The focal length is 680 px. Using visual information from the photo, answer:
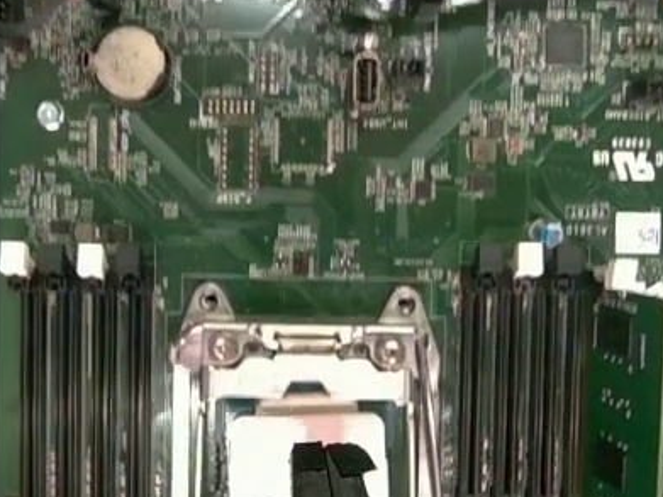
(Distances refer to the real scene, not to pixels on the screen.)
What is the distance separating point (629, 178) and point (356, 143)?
0.08 m

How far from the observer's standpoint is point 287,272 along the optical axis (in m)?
0.19

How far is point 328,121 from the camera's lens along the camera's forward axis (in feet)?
0.62

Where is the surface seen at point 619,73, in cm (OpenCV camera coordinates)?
(8.2, -5.0, 19.5)

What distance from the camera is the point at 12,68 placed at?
0.18m

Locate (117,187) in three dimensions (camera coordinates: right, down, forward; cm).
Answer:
(-6.1, -1.7, 18.8)

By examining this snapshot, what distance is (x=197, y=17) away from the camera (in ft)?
0.61

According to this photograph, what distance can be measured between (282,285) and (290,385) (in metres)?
0.03

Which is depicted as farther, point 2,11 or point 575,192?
point 575,192

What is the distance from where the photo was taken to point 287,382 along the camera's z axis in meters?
0.19

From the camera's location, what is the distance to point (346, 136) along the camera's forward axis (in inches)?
7.52

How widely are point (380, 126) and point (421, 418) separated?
84mm

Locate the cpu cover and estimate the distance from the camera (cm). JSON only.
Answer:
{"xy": [299, 348], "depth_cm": 18.8}

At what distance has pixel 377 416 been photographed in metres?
0.19

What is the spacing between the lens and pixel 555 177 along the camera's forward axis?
0.20 m

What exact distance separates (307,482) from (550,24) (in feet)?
0.46
